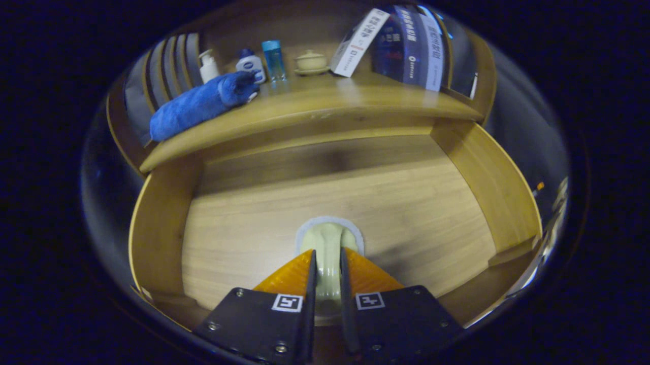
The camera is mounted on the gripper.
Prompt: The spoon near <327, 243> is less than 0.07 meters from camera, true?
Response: Nope.

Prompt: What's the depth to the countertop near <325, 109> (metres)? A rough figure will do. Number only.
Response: 0.14

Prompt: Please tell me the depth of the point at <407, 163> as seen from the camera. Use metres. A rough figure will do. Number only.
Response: 0.25

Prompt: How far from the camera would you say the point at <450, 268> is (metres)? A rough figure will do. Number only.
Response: 0.14

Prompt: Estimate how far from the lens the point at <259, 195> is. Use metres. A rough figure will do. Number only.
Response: 0.23

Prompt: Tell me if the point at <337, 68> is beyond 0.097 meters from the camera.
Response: Yep.

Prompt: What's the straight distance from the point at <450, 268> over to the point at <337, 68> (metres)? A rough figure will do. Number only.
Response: 0.40

